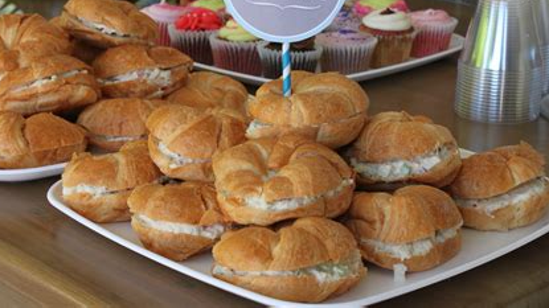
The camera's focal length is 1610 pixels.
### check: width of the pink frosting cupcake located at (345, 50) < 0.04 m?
No.

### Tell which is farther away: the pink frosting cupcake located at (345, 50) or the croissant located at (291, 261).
pink frosting cupcake

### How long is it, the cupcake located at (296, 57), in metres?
0.07

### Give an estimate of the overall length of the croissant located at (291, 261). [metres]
0.12

